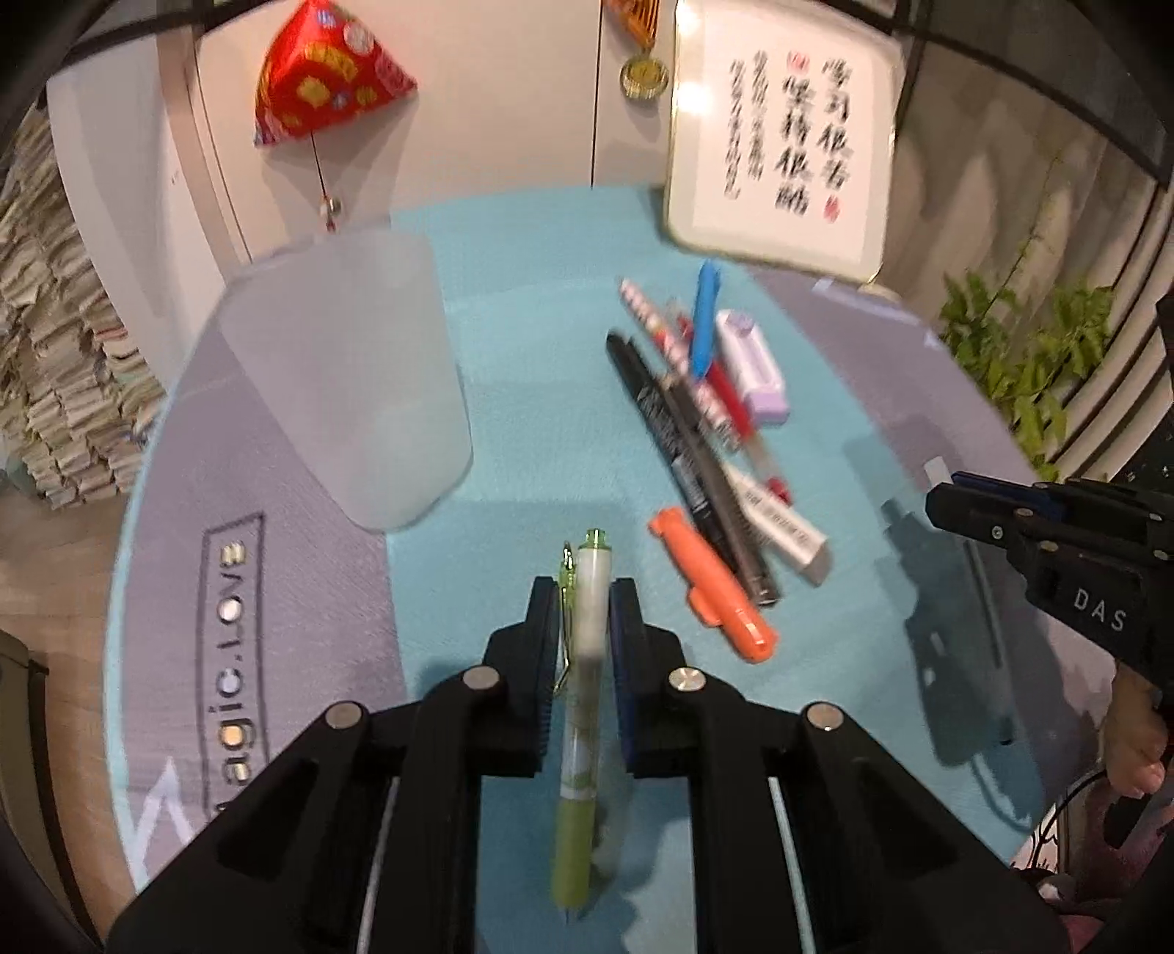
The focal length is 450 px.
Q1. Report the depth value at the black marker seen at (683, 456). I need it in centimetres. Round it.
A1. 18 centimetres.

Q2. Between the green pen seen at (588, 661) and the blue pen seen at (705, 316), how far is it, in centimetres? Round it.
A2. 19 centimetres.

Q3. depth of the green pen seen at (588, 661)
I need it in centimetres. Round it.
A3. 12 centimetres.

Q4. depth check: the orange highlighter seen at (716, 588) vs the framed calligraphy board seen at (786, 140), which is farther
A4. The framed calligraphy board.

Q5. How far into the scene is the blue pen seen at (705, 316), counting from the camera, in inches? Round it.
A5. 9 inches.

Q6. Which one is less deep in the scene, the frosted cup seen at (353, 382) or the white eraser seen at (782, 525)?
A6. The frosted cup.

